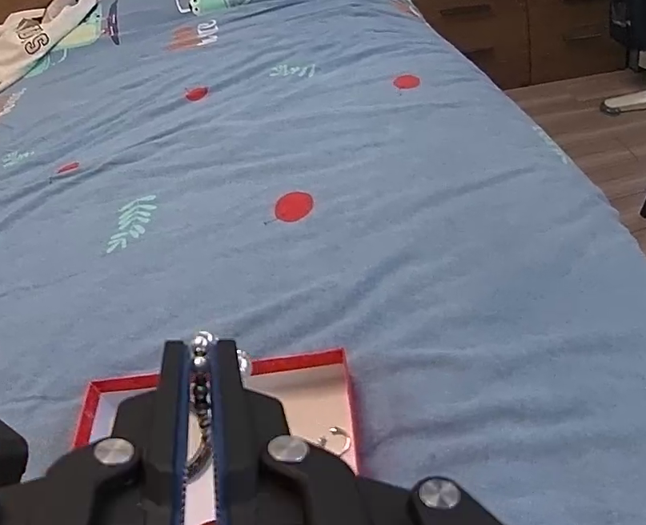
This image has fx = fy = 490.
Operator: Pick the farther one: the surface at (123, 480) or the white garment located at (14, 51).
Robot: the white garment located at (14, 51)
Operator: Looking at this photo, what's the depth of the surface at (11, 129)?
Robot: It's 0.898 metres away.
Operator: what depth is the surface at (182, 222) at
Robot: Approximately 0.547 metres.
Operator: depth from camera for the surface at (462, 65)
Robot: 0.751 metres from the camera.
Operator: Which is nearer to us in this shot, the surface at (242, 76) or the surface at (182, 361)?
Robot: That's the surface at (182, 361).
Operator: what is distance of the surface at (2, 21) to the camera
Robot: 1.416 metres from the camera.
